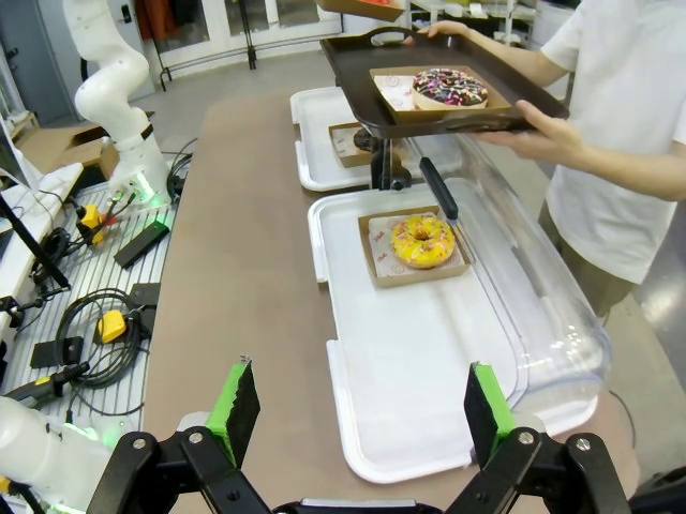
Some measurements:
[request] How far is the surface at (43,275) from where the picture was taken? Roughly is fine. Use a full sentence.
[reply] Seen from the camera, the surface at (43,275) lies at a depth of 80 centimetres.
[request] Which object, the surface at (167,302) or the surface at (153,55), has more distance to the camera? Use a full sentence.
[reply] Of the surface at (167,302) and the surface at (153,55), the camera is farther from the surface at (153,55).
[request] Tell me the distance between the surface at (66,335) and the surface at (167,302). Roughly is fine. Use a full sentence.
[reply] The direct distance between the surface at (66,335) and the surface at (167,302) works out to 37 centimetres.
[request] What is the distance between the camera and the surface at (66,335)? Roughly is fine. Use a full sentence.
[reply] The surface at (66,335) has a depth from the camera of 69 centimetres.
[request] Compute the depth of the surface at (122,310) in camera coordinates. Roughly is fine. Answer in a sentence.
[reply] The distance between the camera and the surface at (122,310) comes out to 72 centimetres.
